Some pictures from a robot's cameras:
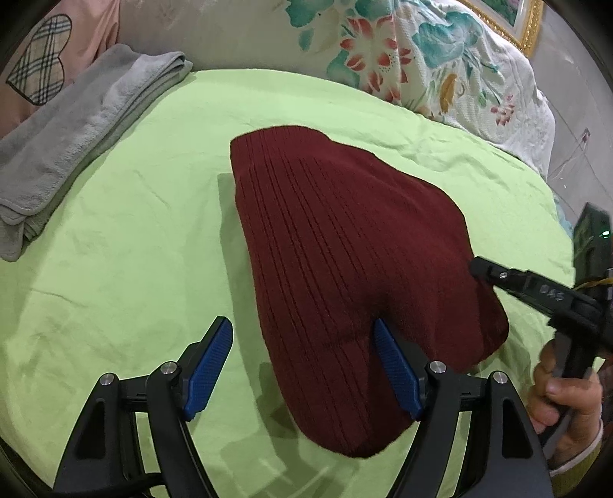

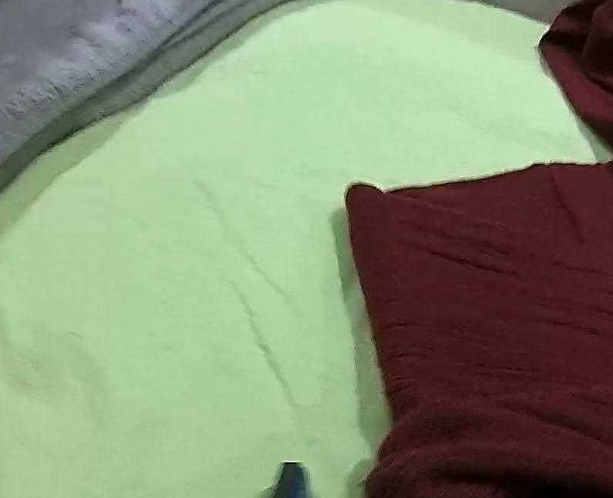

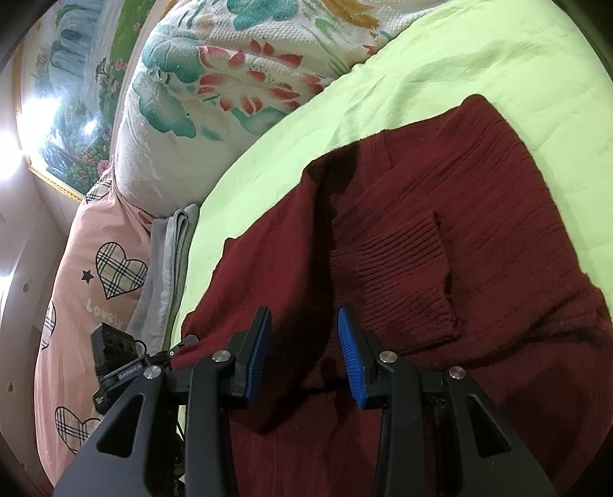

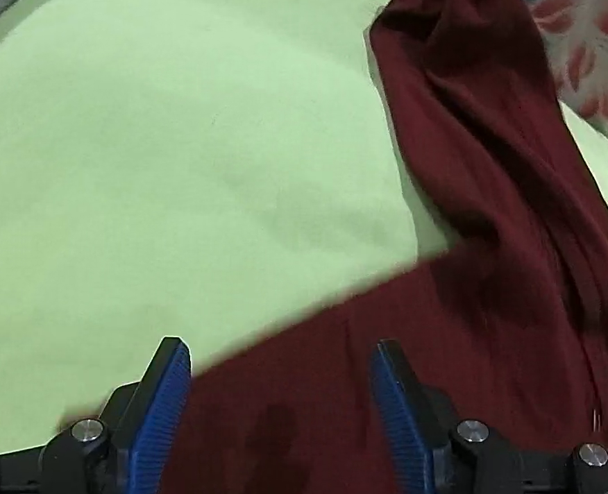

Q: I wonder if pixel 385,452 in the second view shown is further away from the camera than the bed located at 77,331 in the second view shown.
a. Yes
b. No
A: b.
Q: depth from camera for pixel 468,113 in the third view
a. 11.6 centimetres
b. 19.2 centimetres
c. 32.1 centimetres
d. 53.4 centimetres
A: a.
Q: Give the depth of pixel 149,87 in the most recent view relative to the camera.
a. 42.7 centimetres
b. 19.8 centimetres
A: b.
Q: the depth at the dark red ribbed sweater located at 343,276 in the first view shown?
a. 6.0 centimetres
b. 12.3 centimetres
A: b.
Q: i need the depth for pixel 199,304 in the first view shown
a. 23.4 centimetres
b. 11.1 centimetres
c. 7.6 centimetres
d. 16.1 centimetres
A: d.
